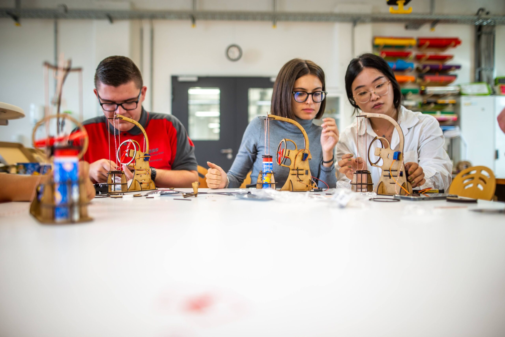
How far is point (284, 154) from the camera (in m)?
1.23
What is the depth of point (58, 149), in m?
0.53
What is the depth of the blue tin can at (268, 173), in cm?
123.0
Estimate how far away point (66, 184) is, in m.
0.52
